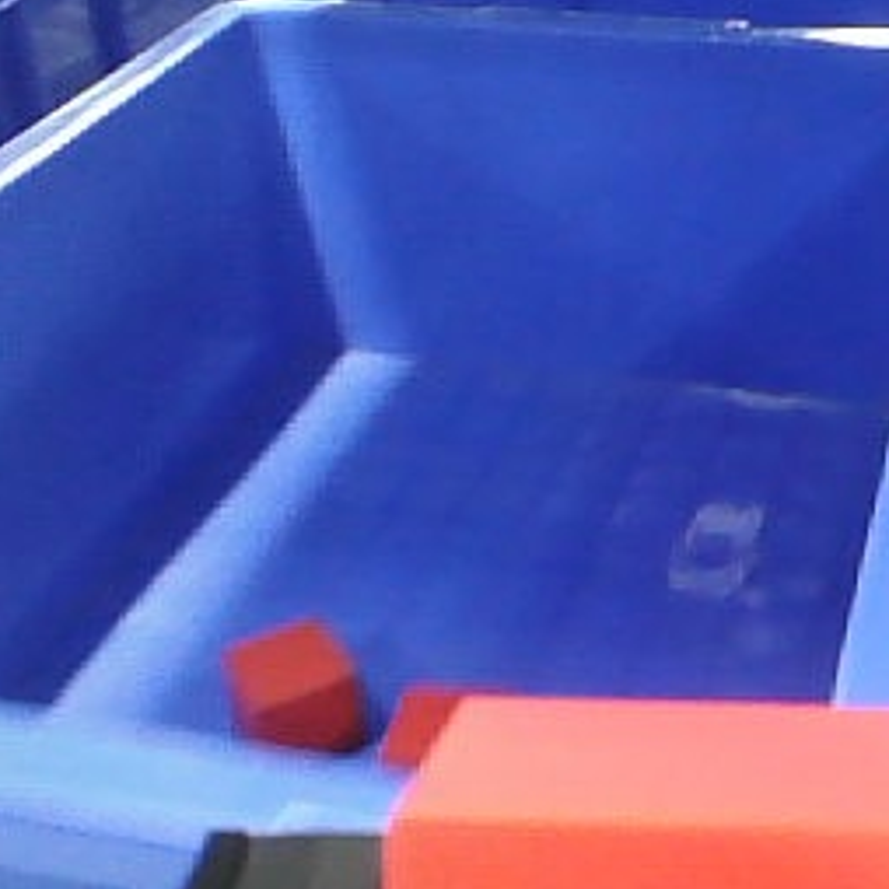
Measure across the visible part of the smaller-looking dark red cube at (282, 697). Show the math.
Real span ≈ 4.2 cm
Edges: (235, 710), (360, 676)
Apparent span = √((360 − 235)² + (710 − 676)²) = 130 px
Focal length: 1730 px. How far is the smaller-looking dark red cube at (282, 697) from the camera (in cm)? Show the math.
Distance = focal length × real span ÷ apparent span = 1730 × 4.2 ÷ 130 = 55.9 cm
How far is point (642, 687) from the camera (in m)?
0.61
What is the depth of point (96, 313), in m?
0.65
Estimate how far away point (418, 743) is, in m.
0.54
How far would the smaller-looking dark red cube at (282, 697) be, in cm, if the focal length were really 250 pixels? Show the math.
Distance = focal length × real span ÷ apparent span = 250 × 4.2 ÷ 130 = 8.1 cm
